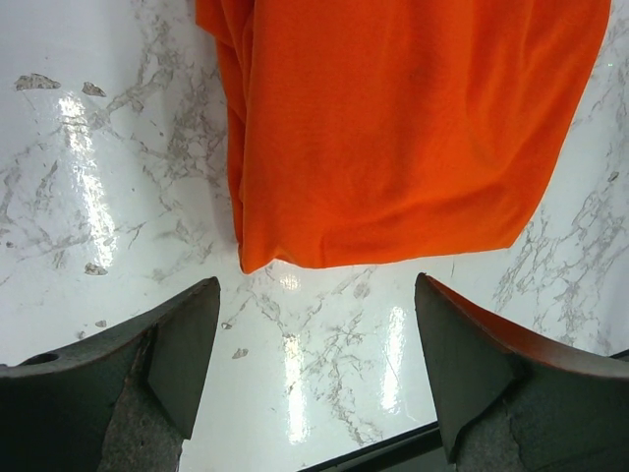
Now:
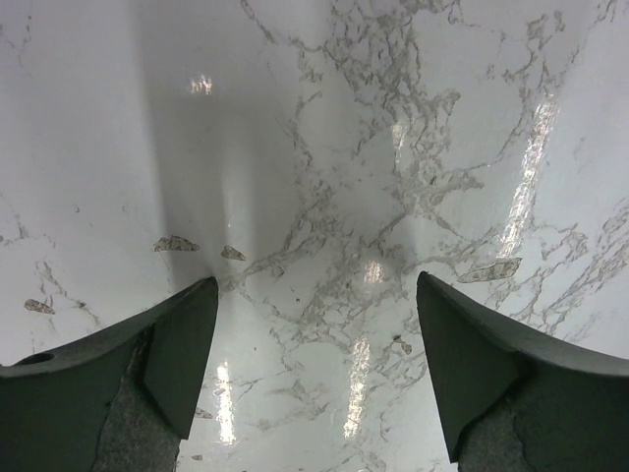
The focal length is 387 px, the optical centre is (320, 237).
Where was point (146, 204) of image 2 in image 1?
out of view
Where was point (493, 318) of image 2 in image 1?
on the gripper
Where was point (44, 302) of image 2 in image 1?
out of view
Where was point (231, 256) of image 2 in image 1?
[92, 92]
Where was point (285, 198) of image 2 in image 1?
[129, 33]
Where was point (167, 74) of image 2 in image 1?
out of view
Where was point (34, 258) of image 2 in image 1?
out of view
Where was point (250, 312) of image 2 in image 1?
[120, 150]
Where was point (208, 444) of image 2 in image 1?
[109, 306]
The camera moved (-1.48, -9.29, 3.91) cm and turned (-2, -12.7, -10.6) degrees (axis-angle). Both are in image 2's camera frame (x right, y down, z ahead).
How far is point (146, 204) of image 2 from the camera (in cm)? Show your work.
In image 1: out of view, so can't triangulate
Estimated depth ≈ 13.5 cm
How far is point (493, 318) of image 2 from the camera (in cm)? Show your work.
In image 1: it moves with the camera, so can't triangulate
Estimated depth ≈ 9.8 cm
